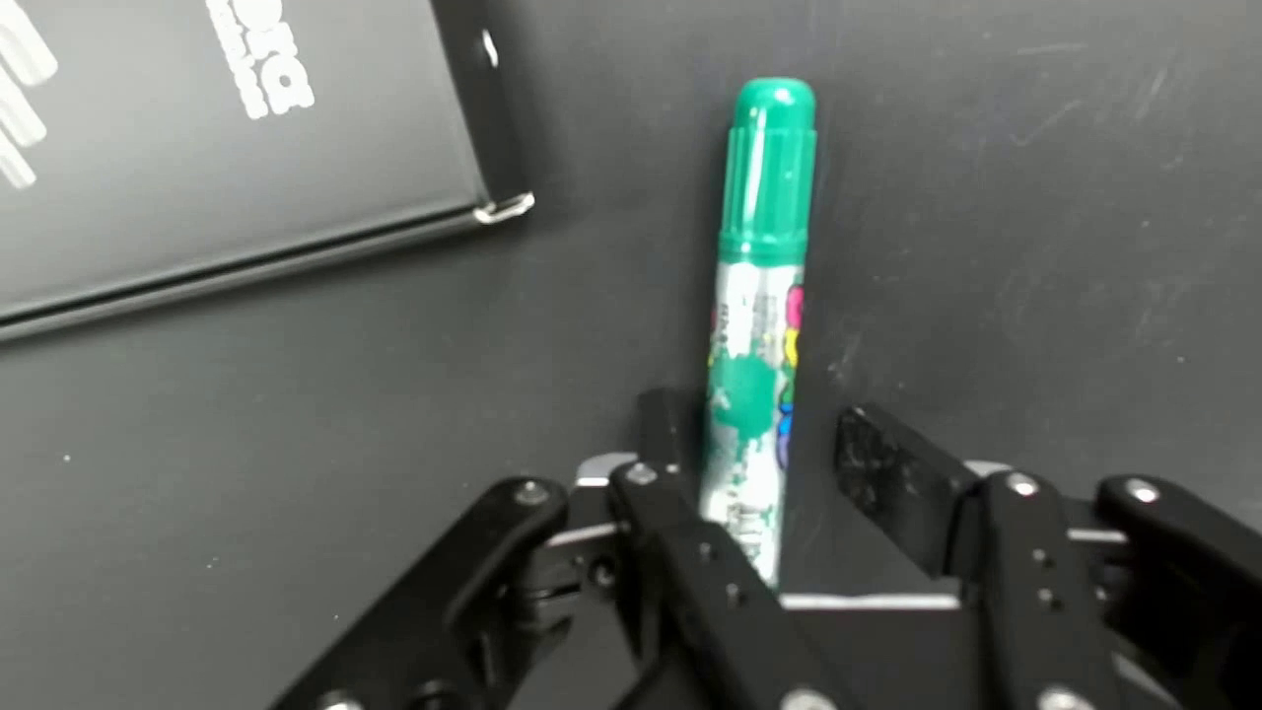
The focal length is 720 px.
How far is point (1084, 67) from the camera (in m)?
0.137
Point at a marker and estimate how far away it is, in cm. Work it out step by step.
Pixel: (759, 325)
Endpoints: (713, 327), (797, 335)
Span in pixels = √((797 - 713)² + (335 - 327)²) = 84 px
Real span ≈ 1.7 cm
Distance = focal length · real span / span in pixels = 720 · 1.7 / 84 = 14.6 cm
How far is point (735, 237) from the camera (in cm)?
14.0
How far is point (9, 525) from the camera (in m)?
0.197
